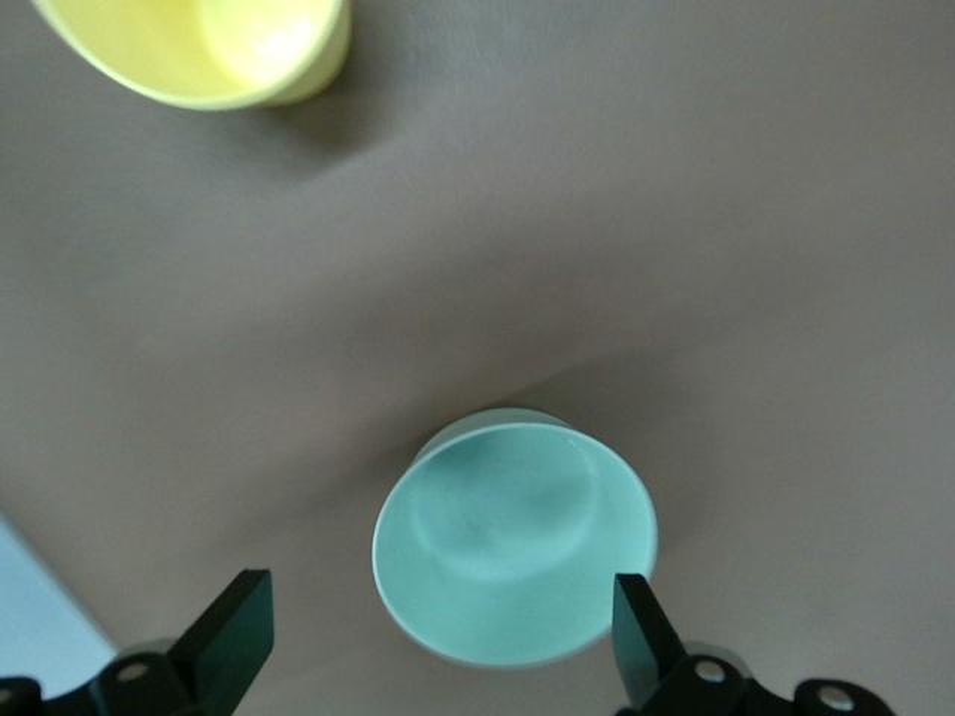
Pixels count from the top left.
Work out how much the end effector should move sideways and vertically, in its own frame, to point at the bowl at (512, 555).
To center the bowl at (512, 555) on the tool axis, the gripper moves 1.0 in right and 1.7 in down.
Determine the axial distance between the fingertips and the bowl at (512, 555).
The remaining forward travel before the fingers are even with the bowl at (512, 555) is 4.7 in.
